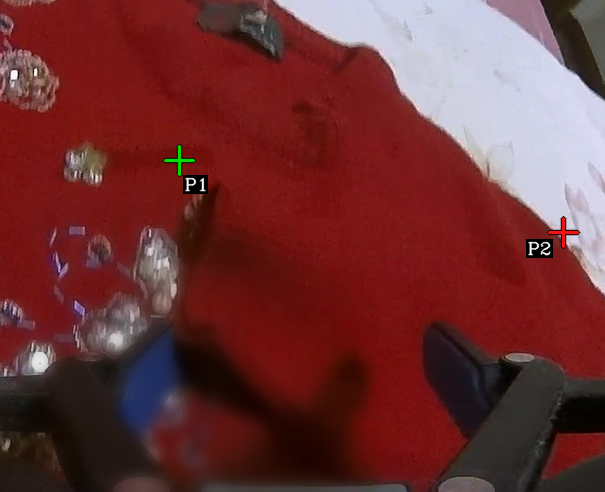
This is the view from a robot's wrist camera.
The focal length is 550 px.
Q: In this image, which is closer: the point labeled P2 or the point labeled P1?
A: the point labeled P1
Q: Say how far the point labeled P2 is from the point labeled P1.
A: 23.7cm
